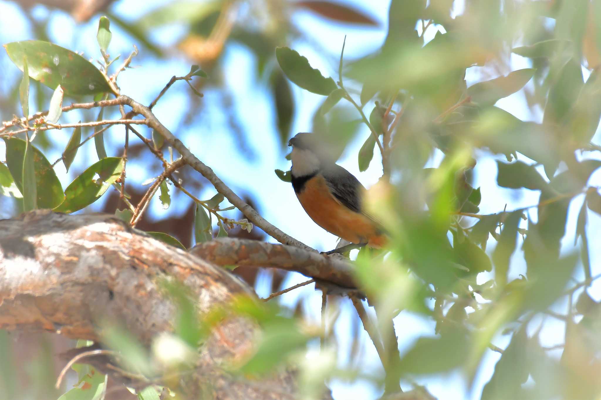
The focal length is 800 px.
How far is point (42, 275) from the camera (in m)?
0.485
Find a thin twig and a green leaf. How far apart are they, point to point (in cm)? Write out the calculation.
Thin twig: at (369, 327), depth ~ 59.7 cm
Green leaf: at (57, 67), depth ~ 58.9 cm
Difference across the image ~ 29.9 cm
Depth difference = 59.7 - 58.9 = 0.8 cm
Distance = sqrt(difference across the image**2 + depth difference**2) = sqrt(29.9**2 + 0.8**2) = 29.9 cm
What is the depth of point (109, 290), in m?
0.485
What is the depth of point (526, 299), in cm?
36.8
